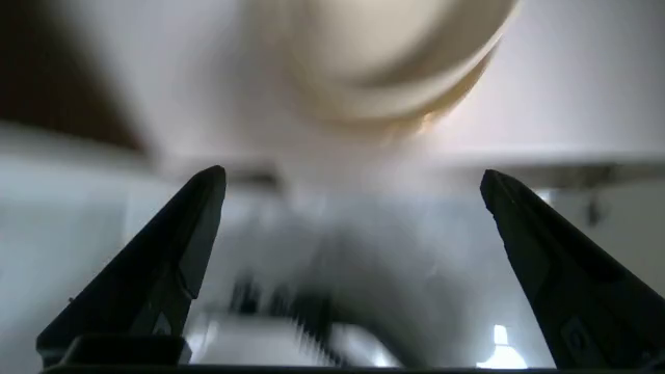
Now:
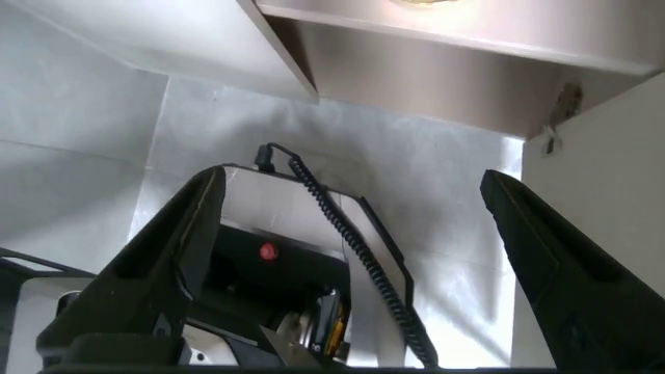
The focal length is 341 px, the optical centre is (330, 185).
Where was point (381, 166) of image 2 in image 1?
[383, 249]
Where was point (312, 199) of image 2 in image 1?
[307, 348]
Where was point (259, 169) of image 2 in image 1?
[239, 311]
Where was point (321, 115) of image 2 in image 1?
[302, 203]
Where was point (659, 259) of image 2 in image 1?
out of view
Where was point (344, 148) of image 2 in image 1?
[336, 236]
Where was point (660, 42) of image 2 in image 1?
out of view
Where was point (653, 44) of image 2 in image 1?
out of view
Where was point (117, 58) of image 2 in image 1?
[57, 201]
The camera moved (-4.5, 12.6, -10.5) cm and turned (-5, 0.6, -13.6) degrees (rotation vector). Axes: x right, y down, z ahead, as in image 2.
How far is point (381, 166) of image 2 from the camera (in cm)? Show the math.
Match in image 1: (383, 249)
Lens distortion: small
Without the rotation = (383, 249) rotated by (5, -0.6, 13.6) degrees = (366, 229)
Shift in y = 229 − 166 = 63 px
Pixels from centre = 229 − 185 = 44 px
Depth = (focal length × move down − pixels from centre × move ahead) / shift = (341 × 12.6 − 44 × (-10.5)) / 63 = (4296.6 − (-462)) / 63 = 4758.6 / 63 = 75.5 cm
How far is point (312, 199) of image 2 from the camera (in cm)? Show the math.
Match in image 1: (307, 348)
Lens distortion: small
Without the rotation = (307, 348) rotated by (5, -0.6, 13.6) degrees = (271, 303)
Shift in y = 303 − 199 = 104 px
Pixels from centre = 303 − 185 = 118 px
Depth = (focal length × move down − pixels from centre × move ahead) / shift = (341 × 12.6 − 118 × (-10.5)) / 104 = (4296.6 − (-1239)) / 104 = 5535.6 / 104 = 53.2 cm
